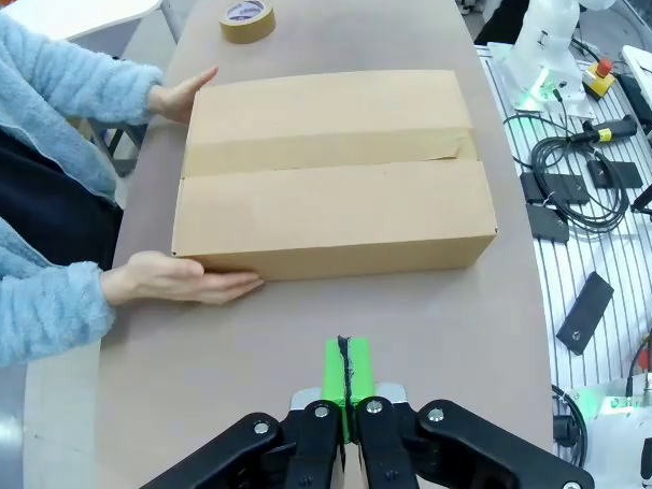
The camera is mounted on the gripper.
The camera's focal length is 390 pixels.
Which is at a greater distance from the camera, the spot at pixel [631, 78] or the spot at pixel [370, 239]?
spot at pixel [631, 78]
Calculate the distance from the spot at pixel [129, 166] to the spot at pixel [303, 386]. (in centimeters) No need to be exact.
158
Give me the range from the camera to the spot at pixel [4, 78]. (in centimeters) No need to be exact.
35
